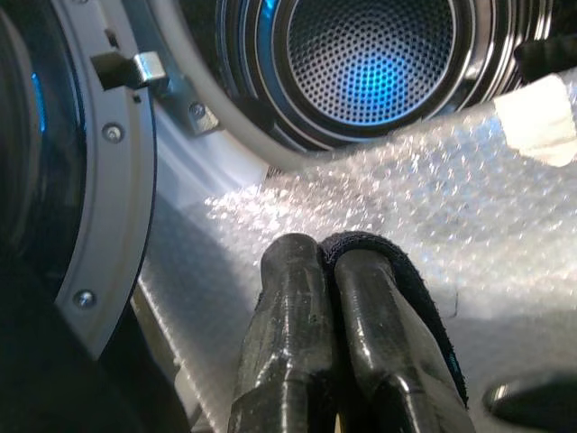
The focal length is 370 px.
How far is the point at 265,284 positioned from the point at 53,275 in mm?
168

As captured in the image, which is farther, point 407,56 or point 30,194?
point 407,56

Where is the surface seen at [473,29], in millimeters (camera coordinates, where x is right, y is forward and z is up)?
(361, 712, 367)

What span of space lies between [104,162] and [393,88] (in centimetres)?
69.4

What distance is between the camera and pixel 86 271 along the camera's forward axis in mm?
199

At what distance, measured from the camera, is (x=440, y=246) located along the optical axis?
0.206 m

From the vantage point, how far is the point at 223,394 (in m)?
0.271

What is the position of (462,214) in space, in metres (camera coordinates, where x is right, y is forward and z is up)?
(0.096, 0.201, 0.001)

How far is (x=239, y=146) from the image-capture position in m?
0.249

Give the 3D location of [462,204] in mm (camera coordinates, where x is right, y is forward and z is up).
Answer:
(95, 201, 6)

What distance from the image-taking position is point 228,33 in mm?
716

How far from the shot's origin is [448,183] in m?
0.202

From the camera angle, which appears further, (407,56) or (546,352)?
(407,56)

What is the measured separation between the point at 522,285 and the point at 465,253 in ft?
0.114

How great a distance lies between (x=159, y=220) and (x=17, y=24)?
0.416 ft

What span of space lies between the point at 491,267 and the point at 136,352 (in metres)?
0.218

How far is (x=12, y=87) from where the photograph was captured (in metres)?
0.182

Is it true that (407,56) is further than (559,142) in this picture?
Yes

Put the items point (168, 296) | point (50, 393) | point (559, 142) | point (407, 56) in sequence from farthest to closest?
point (407, 56), point (168, 296), point (559, 142), point (50, 393)

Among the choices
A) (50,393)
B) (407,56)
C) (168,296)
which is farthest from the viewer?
(407,56)

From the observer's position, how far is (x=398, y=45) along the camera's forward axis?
75.5cm

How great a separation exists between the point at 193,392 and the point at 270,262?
24.4 centimetres

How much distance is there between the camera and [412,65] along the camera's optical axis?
2.497ft
